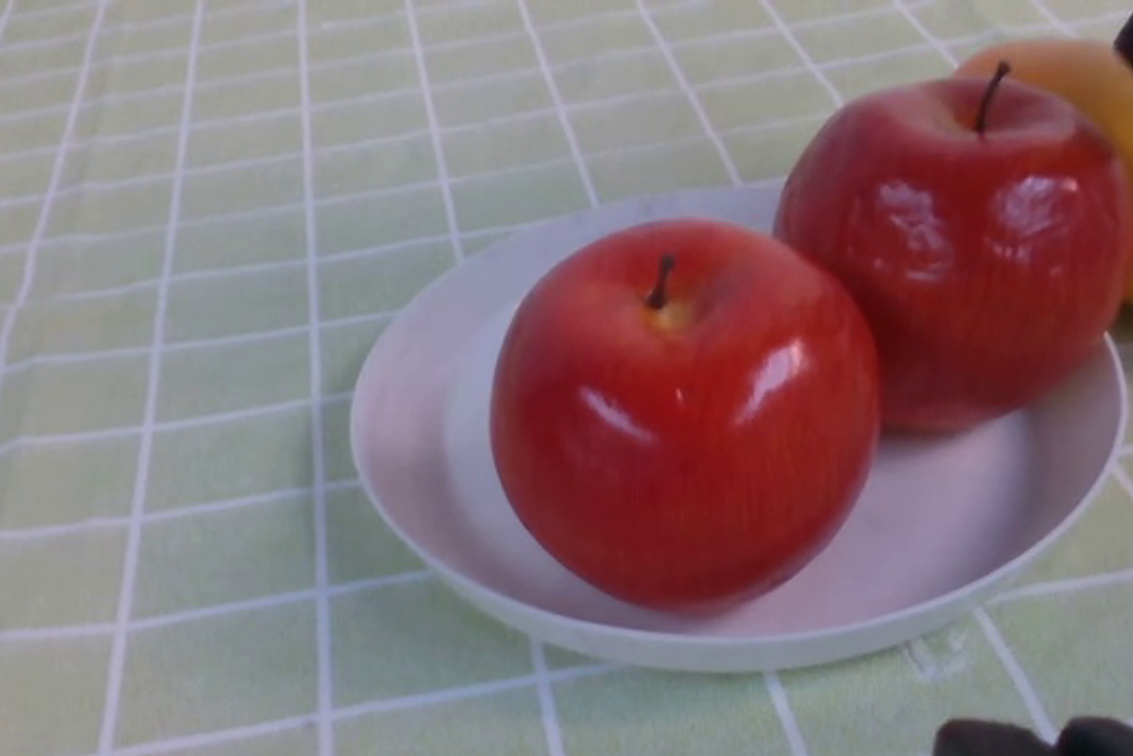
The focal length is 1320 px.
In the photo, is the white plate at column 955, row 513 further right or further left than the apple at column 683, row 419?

right

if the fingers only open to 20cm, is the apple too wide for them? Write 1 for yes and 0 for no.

0

